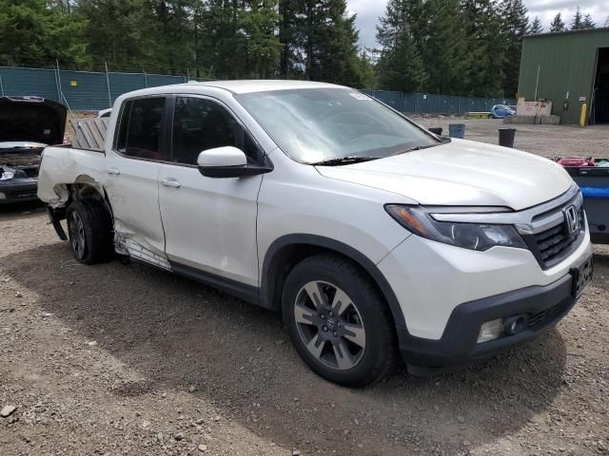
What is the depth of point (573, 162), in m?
4.910
